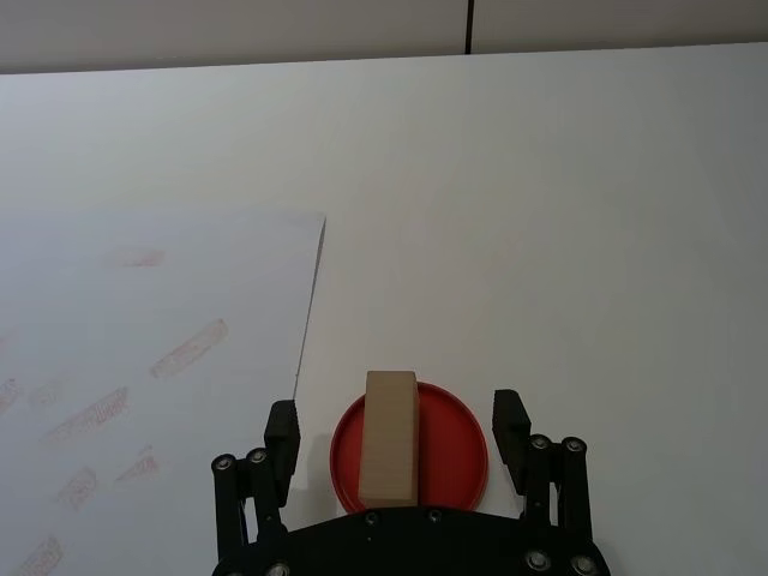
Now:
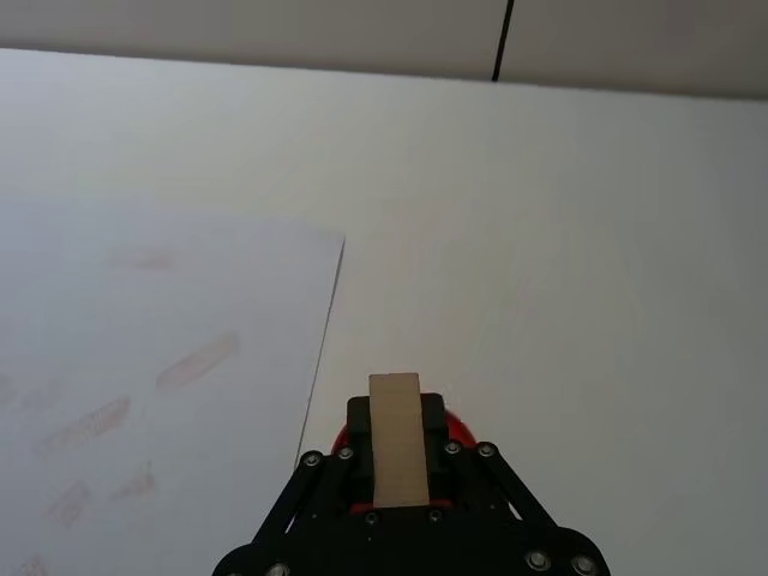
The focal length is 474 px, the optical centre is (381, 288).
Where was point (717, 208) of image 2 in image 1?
[698, 156]
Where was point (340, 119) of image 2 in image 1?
[316, 106]
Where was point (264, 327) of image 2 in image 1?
[251, 311]
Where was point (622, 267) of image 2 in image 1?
[602, 223]
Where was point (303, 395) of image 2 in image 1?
[291, 372]
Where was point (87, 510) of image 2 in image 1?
[93, 493]
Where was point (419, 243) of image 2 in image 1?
[398, 218]
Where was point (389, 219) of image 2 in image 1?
[368, 198]
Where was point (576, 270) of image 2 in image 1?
[556, 231]
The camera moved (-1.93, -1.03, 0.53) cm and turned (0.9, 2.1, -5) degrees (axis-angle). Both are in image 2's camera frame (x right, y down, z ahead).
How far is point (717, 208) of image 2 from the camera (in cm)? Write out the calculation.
In image 1: (698, 156)
Lens distortion: small
Without the rotation = (698, 156) rotated by (-0.9, -2.1, 5) degrees = (682, 194)
Disparity in x = 682 − 717 = -35 px
Pixels from centre = 682 − 381 = 301 px
Depth = (focal length × move right − pixels from centre × move ahead) ÷ disparity = (474 × (-1.93) − 301 × 0.53) ÷ (-35) = (-914.82 − 159.53) ÷ (-35) = -1074.35 ÷ (-35) = 30.7 cm
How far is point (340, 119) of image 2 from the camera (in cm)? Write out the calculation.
In image 1: (316, 106)
Lens distortion: small
Without the rotation = (316, 106) rotated by (-0.9, -2.1, 5) degrees = (314, 108)
Disparity in x = 314 − 340 = -26 px
Pixels from centre = 314 − 381 = -67 px
Depth = (focal length × move right − pixels from centre × move ahead) ÷ disparity = (474 × (-1.93) − (-67) × 0.53) ÷ (-26) = (-914.82 − (-35.51)) ÷ (-26) = -879.31 ÷ (-26) = 33.8 cm
